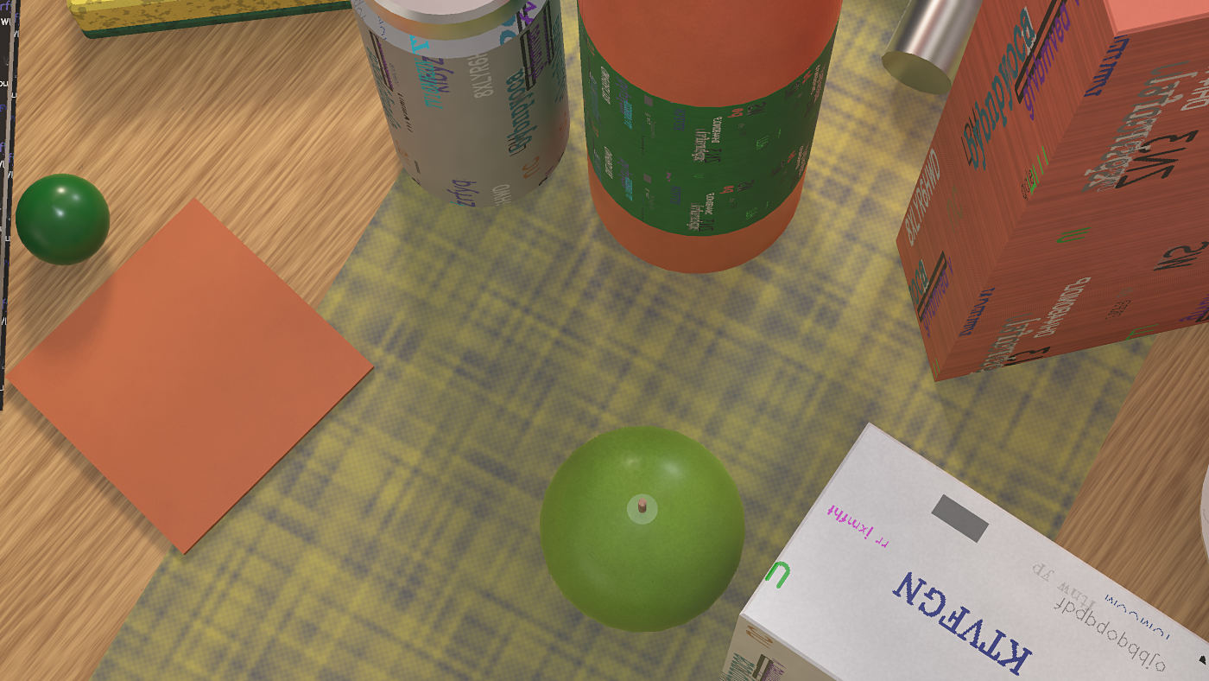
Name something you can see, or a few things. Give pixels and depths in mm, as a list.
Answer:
- tile (189, 374): 717 mm

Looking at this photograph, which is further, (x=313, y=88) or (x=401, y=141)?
(x=313, y=88)

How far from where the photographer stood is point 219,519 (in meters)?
0.704

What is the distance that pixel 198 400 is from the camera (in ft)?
2.343

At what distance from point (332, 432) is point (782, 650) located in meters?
0.255

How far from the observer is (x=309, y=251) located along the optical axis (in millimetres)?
733

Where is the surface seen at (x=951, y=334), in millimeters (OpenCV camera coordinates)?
(111, -2, 670)

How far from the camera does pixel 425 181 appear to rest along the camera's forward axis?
0.720 m

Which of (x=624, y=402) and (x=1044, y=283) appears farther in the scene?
(x=624, y=402)

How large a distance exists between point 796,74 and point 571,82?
0.179m

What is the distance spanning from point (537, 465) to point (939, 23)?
207 mm

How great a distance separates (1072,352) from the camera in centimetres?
71.7

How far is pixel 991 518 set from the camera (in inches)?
19.73

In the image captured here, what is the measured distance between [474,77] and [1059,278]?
184 millimetres

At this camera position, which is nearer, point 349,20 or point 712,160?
point 712,160

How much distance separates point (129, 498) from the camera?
27.76 inches

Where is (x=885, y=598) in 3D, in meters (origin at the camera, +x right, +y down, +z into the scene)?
(0.067, 0.061, 0.496)

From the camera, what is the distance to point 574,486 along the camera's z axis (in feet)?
2.137
